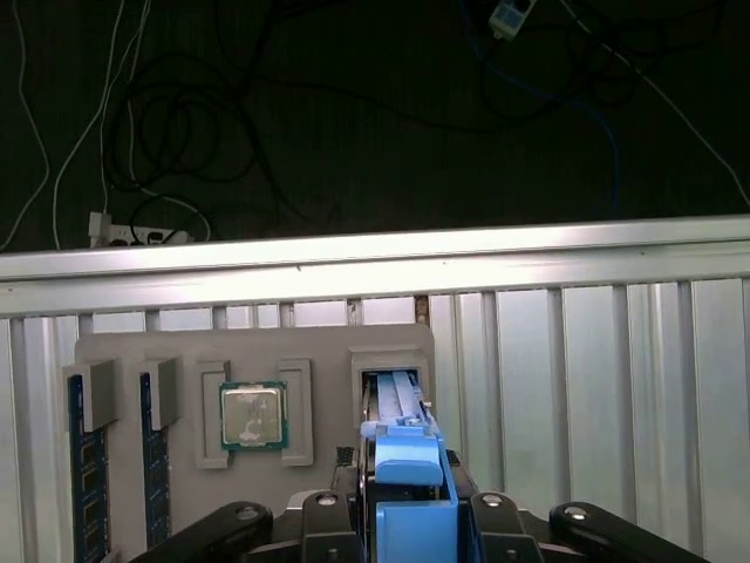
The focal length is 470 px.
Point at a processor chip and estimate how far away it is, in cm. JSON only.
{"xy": [252, 415], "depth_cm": 25.6}
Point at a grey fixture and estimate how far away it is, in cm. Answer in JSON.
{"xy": [130, 353], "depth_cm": 26.6}
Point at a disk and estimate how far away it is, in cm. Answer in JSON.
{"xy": [404, 470], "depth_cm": 11.7}
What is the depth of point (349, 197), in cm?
110.2
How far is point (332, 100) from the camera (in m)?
1.100
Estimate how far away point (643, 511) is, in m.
0.280
